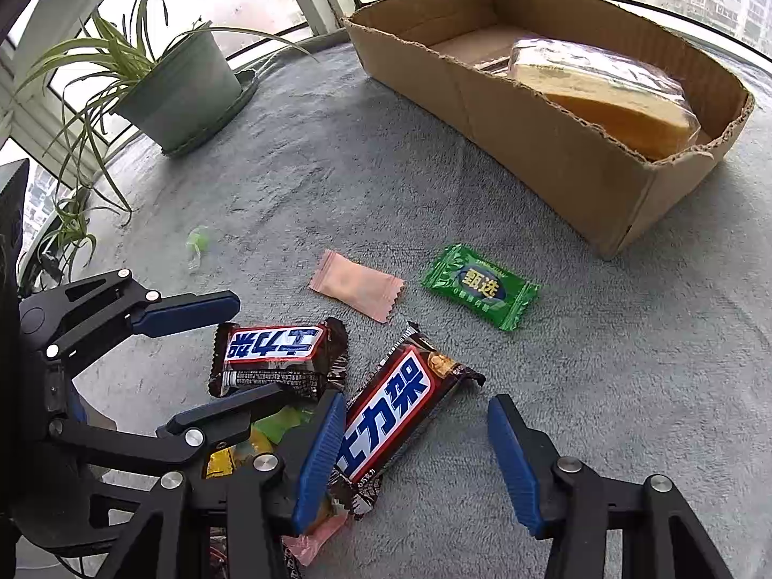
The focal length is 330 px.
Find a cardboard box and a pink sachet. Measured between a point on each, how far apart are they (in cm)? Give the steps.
Cardboard box: at (546, 138), depth: about 10.8 cm
Pink sachet: at (355, 286), depth: about 15.6 cm
Difference in the image plane: about 9.6 cm
Depth difference = 15.6 - 10.8 = 4.8 cm
Total distance = sqrt(difference in the image plane^2 + depth difference^2) = sqrt(9.6^2 + 4.8^2) = 10.7 cm
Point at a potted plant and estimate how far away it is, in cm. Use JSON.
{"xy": [181, 96], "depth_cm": 21.5}
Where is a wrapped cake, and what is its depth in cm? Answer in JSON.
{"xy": [599, 96], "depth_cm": 11.8}
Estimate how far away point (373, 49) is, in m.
0.169
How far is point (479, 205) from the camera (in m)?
0.157
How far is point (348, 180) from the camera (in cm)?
18.6
